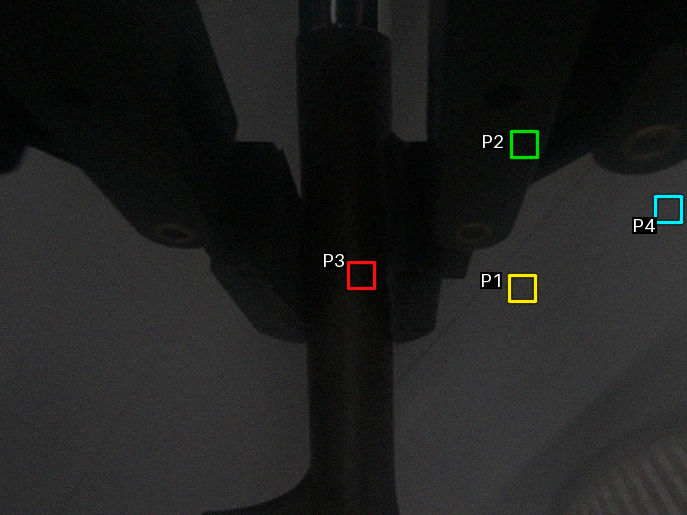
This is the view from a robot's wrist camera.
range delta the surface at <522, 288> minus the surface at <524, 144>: 12.0 centimetres
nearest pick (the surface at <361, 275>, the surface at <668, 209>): The surface at <361, 275>
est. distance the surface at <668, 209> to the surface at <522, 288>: 5.9 centimetres
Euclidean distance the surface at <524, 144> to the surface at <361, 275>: 4.2 centimetres
